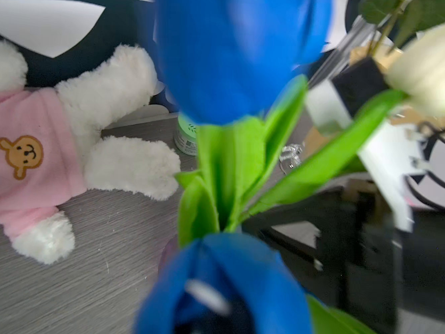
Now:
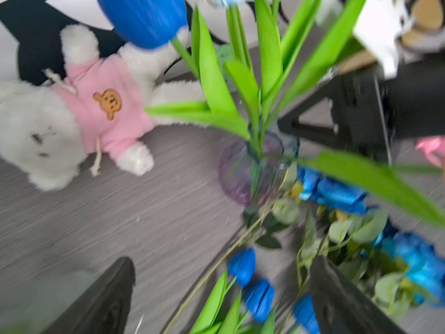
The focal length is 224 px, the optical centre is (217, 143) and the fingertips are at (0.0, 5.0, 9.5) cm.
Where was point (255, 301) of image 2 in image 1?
out of view
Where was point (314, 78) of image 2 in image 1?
[302, 192]
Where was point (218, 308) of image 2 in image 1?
out of view
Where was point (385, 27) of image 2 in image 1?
[396, 160]
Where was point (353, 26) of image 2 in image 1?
[360, 146]
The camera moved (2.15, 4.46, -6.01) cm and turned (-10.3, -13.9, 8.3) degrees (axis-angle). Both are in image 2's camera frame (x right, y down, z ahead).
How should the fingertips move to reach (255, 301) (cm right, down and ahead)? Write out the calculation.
In image 1: out of view, so can't triangulate
Estimated depth ≈ 28.0 cm
Right of the camera ≈ 4.7 cm
Down from the camera ≈ 18.5 cm
Offset = (right, down, depth) − fingertips = (4.7, 18.5, 28.0) − (0.0, 5.0, 9.5) = (4.7, 13.5, 18.5) cm
Would the fingertips close on that exact spot? no
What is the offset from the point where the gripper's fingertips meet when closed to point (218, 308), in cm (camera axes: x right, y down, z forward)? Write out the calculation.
In image 1: out of view, so can't triangulate
Estimated depth ≈ 28.7 cm
Right of the camera ≈ 0.2 cm
Down from the camera ≈ 19.9 cm
Offset = (right, down, depth) − fingertips = (0.2, 19.9, 28.7) − (0.0, 5.0, 9.5) = (0.2, 14.9, 19.2) cm
Would the fingertips close on that exact spot? no
